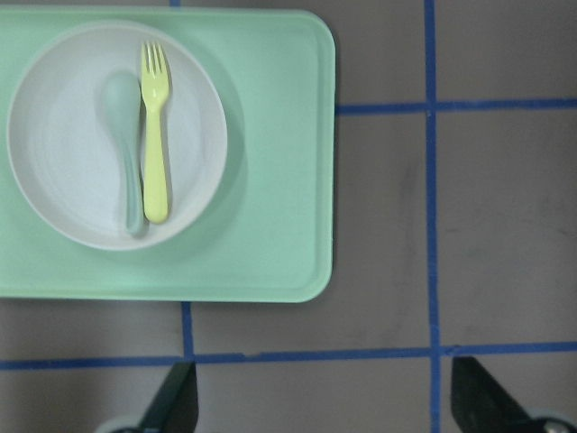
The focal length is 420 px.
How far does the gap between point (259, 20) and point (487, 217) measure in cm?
28.9

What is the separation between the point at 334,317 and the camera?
0.41m

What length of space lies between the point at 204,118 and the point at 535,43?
0.32m

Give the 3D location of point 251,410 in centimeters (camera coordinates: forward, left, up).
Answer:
(41.8, 3.8, -19.3)

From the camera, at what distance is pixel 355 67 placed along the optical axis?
39.9 cm

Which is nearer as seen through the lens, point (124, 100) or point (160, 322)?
point (124, 100)

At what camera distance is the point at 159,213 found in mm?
395

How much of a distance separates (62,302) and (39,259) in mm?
48

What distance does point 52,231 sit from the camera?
40.7 centimetres

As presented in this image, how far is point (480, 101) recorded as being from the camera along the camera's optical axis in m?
0.40

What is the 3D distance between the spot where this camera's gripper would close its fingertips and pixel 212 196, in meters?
0.26

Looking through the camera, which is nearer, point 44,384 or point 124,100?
point 124,100

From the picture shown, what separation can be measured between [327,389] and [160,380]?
0.17m

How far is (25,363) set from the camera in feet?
1.36

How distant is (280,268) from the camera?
1.338ft

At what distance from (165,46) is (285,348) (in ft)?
1.00

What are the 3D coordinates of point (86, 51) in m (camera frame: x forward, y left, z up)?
(0.383, 0.187, 0.153)

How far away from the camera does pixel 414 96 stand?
0.40 meters

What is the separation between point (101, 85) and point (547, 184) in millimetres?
439

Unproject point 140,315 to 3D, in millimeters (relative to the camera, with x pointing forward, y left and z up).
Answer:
(413, 148, -96)

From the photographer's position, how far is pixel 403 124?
1.319 feet

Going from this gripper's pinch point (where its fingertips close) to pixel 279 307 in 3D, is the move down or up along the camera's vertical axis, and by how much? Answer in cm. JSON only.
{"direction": "down", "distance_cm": 3.0}

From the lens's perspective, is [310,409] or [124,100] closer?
[124,100]

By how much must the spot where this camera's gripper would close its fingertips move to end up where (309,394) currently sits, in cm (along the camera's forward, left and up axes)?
(25.7, -0.8, -11.8)

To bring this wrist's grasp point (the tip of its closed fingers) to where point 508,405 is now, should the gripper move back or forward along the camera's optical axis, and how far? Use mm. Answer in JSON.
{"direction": "back", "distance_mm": 48}
